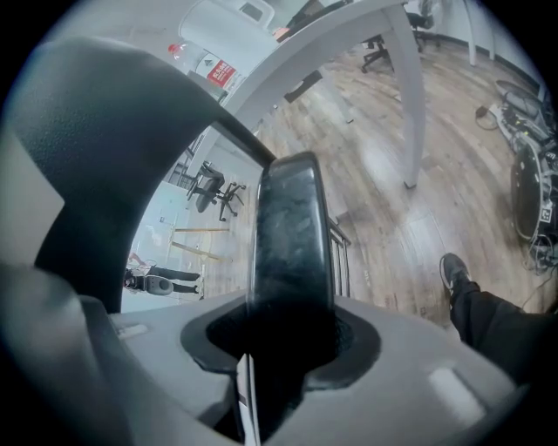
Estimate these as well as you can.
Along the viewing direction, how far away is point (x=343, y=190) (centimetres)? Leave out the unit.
77.1
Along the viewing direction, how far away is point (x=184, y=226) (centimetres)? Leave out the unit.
450.7
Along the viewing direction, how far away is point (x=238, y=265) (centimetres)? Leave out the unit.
135.2
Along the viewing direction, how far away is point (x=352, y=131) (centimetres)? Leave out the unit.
80.1
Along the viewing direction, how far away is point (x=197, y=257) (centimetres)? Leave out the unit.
258.8
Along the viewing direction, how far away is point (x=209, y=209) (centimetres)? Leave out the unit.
277.0
